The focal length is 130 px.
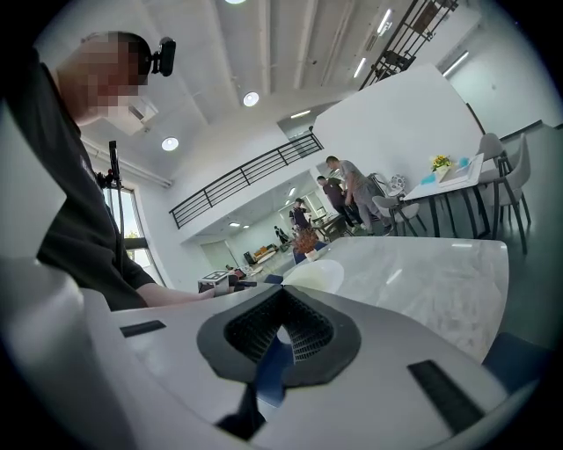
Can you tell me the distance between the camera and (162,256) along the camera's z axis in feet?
9.45

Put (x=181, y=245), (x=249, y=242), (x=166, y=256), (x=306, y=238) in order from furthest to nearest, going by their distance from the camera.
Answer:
(x=249, y=242) → (x=181, y=245) → (x=166, y=256) → (x=306, y=238)

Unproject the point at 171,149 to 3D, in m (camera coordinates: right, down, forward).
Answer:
(-3.439, -2.192, 3.078)

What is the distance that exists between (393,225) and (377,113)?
2495 millimetres

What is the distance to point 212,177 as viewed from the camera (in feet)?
13.61

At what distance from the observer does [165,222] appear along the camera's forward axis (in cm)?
356.6

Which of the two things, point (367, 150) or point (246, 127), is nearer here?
point (367, 150)

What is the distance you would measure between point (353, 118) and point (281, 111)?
3073 mm

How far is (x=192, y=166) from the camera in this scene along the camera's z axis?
410.6 centimetres

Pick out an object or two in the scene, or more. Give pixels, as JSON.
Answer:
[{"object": "plate", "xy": [316, 274]}]

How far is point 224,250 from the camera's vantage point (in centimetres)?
685.4

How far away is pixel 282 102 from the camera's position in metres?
4.36

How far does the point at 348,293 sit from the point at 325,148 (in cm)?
503.9

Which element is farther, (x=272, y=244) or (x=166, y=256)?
(x=272, y=244)

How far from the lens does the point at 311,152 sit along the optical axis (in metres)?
4.49

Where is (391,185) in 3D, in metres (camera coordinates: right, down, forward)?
(2.460, -0.831, 2.515)

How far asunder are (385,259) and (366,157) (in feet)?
11.51

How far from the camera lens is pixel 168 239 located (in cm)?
339.0
